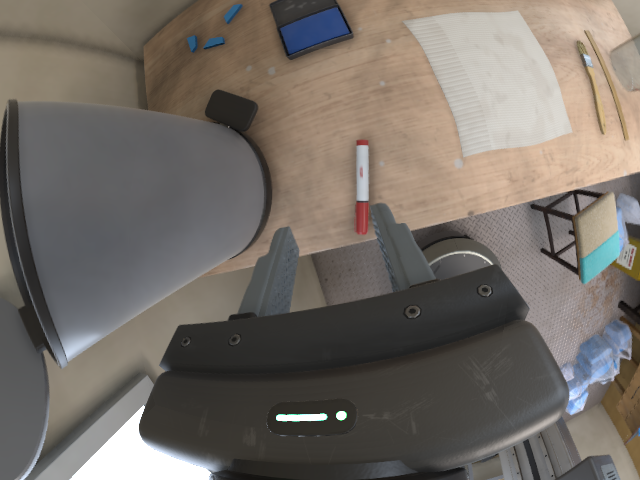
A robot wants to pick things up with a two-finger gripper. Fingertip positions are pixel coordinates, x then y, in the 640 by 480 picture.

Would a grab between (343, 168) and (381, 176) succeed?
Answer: Yes

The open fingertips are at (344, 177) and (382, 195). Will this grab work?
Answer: Yes

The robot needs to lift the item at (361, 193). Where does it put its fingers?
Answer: [[350, 186], [375, 186]]

